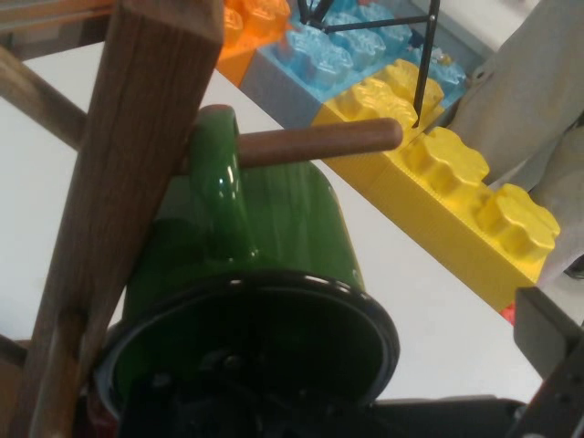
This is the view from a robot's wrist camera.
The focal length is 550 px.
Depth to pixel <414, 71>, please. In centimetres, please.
approx. 102.3 centimetres
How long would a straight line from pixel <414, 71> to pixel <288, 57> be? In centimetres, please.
approx. 25.3 centimetres
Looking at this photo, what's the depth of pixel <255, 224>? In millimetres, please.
approx. 157 millimetres
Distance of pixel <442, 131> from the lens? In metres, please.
approx. 0.914 metres
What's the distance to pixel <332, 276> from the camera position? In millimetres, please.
approx. 152 millimetres
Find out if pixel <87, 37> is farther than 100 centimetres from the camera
no
